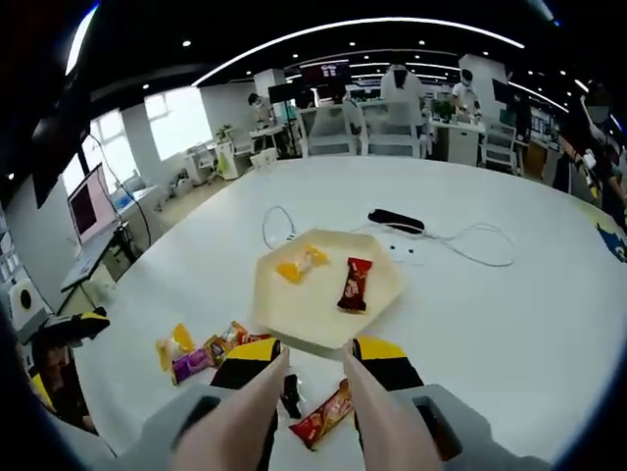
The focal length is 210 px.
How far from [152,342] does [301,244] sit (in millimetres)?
329

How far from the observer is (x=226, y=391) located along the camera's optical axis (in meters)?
0.05

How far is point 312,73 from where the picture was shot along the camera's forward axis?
1.91 meters

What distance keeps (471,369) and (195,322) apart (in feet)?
1.29

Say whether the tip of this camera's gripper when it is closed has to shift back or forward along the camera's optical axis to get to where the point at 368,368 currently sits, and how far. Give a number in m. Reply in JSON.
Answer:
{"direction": "back", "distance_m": 0.052}

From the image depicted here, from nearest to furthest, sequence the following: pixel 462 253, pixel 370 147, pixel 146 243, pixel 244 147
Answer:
pixel 462 253 < pixel 370 147 < pixel 146 243 < pixel 244 147

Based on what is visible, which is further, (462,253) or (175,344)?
(462,253)

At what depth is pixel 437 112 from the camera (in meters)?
2.05

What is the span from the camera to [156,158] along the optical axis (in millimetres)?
3334

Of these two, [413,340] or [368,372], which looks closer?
[368,372]

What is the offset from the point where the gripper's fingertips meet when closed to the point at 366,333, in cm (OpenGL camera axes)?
(5.0, -5.5, -10.3)

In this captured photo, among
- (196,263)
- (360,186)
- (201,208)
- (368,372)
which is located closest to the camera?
(368,372)

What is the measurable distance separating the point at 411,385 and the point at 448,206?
47.5 centimetres

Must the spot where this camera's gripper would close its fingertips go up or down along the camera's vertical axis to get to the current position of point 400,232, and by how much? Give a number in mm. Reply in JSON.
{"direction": "up", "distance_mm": 75}

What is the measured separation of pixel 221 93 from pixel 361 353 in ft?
21.52

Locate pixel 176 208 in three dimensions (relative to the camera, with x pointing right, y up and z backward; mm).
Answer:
(-2577, 627, -3145)

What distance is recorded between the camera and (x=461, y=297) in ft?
0.77

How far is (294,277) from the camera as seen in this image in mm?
307

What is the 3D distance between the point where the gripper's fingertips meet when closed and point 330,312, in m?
0.14

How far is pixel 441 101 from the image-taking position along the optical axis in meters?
1.92

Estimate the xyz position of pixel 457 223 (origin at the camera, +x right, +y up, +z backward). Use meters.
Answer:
(0.296, 0.041, -0.363)

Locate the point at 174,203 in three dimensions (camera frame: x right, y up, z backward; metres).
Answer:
(-2.906, 0.797, -3.463)

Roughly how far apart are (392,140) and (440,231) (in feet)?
4.62

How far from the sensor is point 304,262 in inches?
12.57

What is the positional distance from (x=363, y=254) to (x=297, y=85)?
387.2 centimetres

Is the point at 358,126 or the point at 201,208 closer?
the point at 201,208

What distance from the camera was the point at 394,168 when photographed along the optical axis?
2.163 ft
